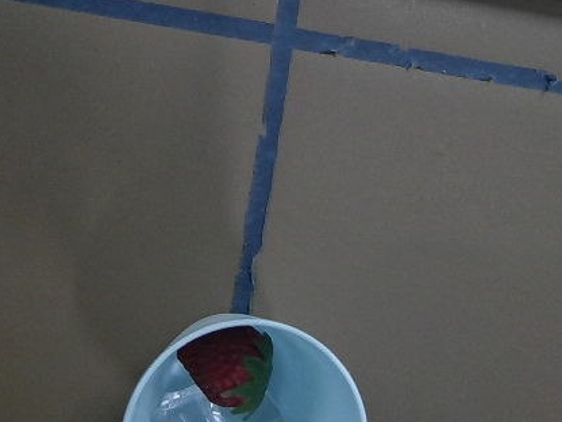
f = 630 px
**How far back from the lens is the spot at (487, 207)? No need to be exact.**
approximately 30 centimeters

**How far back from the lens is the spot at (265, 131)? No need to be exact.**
approximately 28 centimeters

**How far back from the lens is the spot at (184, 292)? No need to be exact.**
approximately 28 centimeters

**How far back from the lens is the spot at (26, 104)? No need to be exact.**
approximately 27 centimeters

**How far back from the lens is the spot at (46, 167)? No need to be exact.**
approximately 27 centimeters

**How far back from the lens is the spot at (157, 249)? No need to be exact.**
approximately 28 centimeters

